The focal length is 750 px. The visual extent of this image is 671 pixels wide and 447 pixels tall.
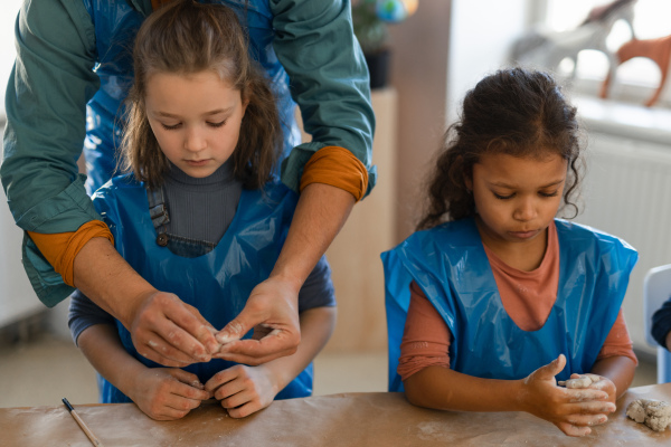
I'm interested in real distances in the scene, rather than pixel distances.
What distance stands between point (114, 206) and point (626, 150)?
1.87 metres

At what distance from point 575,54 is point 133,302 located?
7.00 feet

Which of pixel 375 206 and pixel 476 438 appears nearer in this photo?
pixel 476 438

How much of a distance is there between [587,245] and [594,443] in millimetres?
396

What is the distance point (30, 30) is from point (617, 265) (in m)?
1.07

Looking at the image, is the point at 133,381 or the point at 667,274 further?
the point at 667,274

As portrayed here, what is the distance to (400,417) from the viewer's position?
1.17 meters

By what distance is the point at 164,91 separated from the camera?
1.12m

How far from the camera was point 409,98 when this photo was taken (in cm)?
289

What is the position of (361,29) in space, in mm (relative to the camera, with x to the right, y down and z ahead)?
(92, -677, 2604)

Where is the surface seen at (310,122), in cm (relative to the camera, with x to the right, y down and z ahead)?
(-4, -18, 130)

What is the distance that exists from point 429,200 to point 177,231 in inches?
19.3

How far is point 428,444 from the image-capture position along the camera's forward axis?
43.3 inches

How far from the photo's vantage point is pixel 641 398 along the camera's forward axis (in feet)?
3.97

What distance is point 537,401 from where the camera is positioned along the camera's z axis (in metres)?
1.09

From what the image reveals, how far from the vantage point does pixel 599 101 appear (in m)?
2.81

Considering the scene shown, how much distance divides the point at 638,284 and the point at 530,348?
1493 mm

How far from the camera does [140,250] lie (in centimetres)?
129

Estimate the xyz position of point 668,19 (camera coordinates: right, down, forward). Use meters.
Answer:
(1.21, -0.74, 2.71)

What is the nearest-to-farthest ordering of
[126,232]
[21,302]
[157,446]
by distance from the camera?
1. [157,446]
2. [126,232]
3. [21,302]

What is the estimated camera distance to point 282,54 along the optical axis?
1.29 meters

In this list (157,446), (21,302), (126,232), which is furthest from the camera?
(21,302)
